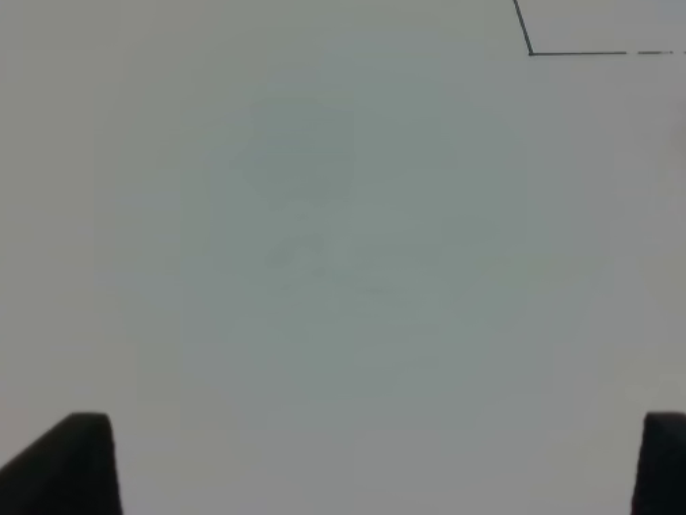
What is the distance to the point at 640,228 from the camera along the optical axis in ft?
1.52

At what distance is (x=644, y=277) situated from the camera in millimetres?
442

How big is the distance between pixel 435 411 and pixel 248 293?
0.11 meters

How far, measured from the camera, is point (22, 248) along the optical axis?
441 mm

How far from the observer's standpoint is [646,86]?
546mm

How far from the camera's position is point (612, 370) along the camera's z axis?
40.3 centimetres

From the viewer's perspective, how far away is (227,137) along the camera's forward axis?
1.650 ft

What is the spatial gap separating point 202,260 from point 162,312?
0.04 m

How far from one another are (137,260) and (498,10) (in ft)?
1.08

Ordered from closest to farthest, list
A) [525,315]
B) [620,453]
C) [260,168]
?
[620,453] < [525,315] < [260,168]

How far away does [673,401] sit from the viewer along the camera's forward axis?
15.48 inches

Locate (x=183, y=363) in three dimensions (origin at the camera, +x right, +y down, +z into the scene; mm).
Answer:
(-76, 51, 399)

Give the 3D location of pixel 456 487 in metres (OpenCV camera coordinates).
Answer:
(0.049, 0.100, 0.363)

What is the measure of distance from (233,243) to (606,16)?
0.34m

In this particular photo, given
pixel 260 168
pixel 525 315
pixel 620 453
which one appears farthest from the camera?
pixel 260 168

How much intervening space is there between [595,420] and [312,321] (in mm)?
143

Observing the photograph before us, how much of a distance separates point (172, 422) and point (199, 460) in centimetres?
2.3

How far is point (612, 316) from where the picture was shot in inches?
16.70

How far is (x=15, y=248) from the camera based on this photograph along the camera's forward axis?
44.1 centimetres

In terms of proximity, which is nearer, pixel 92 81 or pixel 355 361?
pixel 355 361

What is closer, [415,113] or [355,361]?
[355,361]

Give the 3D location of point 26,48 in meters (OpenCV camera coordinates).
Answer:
(-0.211, -0.140, 0.553)

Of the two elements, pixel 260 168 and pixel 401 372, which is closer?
pixel 401 372
